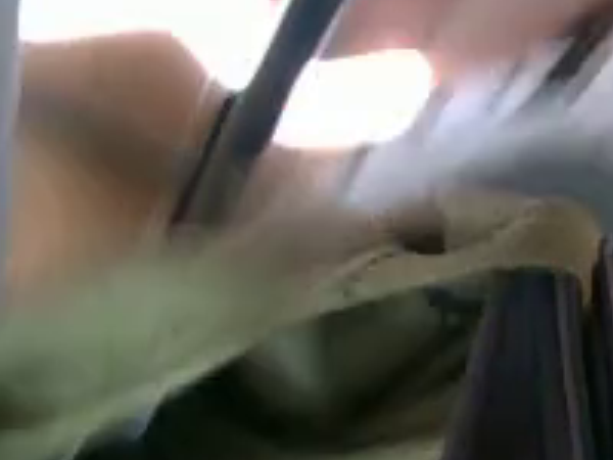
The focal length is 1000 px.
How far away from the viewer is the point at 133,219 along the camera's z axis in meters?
0.798

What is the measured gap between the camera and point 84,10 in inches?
32.72

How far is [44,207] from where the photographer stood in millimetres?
784

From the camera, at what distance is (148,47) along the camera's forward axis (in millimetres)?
838

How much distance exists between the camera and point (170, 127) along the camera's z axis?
0.824 m

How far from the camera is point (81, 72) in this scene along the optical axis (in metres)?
0.824

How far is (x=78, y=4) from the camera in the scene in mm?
831

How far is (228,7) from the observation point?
2.750 feet
